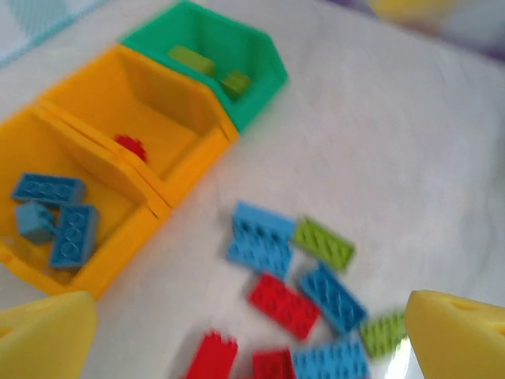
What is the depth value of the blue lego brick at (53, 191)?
321 millimeters
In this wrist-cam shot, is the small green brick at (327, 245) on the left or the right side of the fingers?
Right
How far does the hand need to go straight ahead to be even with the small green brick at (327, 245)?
199 millimeters
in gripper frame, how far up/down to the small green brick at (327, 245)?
Down 122 millimeters
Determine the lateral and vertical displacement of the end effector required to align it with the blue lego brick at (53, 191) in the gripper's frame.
Left 204 millimeters, then down 69 millimeters
